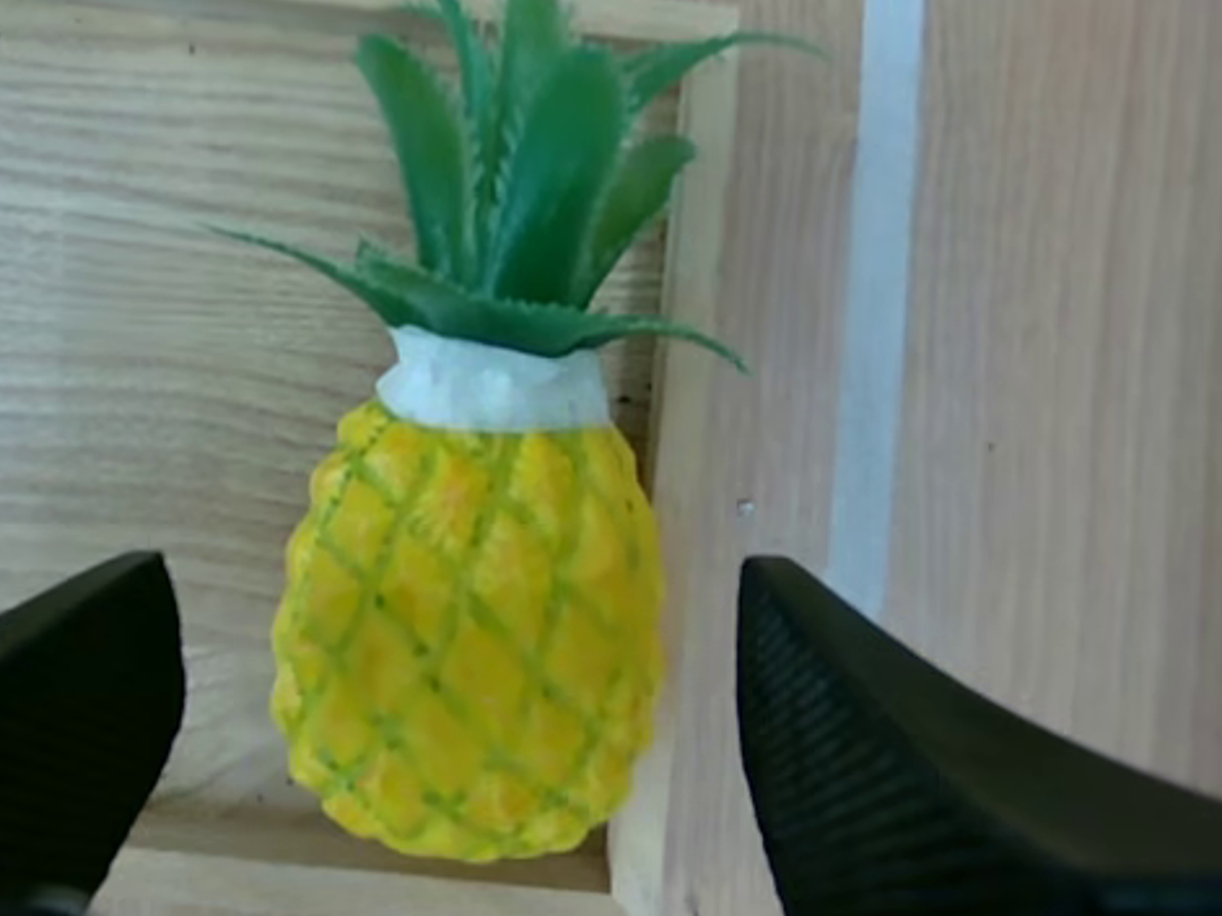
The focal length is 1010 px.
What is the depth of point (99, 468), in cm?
18.2
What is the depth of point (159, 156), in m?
0.185
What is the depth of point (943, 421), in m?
0.196
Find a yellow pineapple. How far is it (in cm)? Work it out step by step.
Pixel: (476, 644)
Endpoints: (353, 835), (560, 1)
Apparent span = √((560 - 353)² + (835 - 1)²) = 859 px
Actual span ≈ 11.5 cm
Distance from the camera = focal length · actual span / apparent span = 1010 · 11.5 / 859 = 13.5 cm
